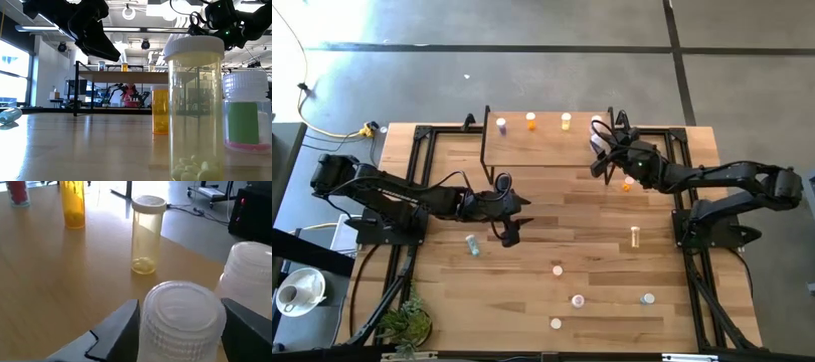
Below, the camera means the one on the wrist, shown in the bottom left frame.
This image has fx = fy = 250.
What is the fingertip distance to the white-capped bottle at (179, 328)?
2.4cm
